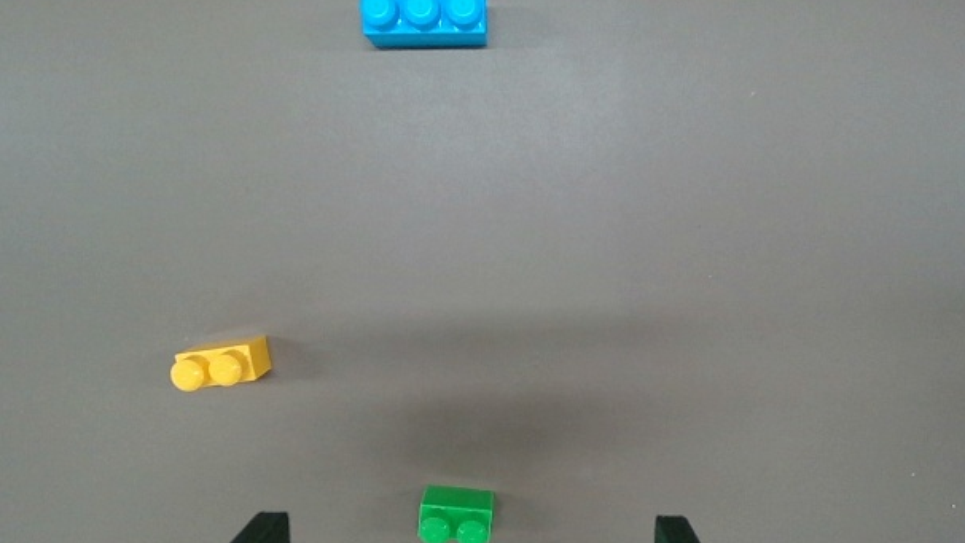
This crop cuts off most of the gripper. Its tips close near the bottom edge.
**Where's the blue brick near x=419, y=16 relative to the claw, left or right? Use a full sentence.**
Relative to my fingers, the blue brick near x=419, y=16 is on my left.

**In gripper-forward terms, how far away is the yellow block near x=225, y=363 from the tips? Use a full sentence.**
Along where the gripper points, the separation between its tips and the yellow block near x=225, y=363 is 32.9 cm.

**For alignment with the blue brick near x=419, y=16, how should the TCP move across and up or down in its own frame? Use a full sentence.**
In the end effector's frame, pointing the fingers straight at the blue brick near x=419, y=16 calls for a shift of 6.1 cm left and 24.3 cm up.

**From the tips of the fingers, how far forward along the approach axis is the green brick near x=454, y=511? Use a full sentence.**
Along the gripper's pointing direction, the green brick near x=454, y=511 lies ahead of the fingertips by 35.5 cm.

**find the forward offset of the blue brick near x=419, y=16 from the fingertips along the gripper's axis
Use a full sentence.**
The gripper's remaining advance to be level with the blue brick near x=419, y=16 is 31.5 cm.

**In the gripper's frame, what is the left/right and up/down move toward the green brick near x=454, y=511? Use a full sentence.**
In the gripper's own frame, pointing the fingers straight at the green brick near x=454, y=511 calls for a shift of 4.2 cm left and 15.7 cm down.

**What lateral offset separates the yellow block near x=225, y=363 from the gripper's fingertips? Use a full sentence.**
The lateral shift required before the jaws line up with the yellow block near x=225, y=363 is 22.3 cm left.

